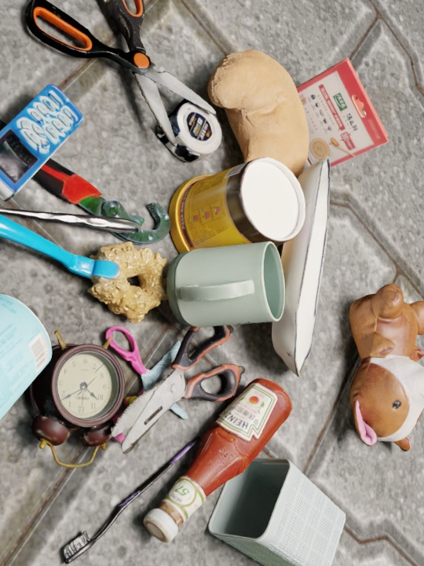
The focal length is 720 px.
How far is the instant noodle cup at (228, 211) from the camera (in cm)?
79.6
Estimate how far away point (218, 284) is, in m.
0.689
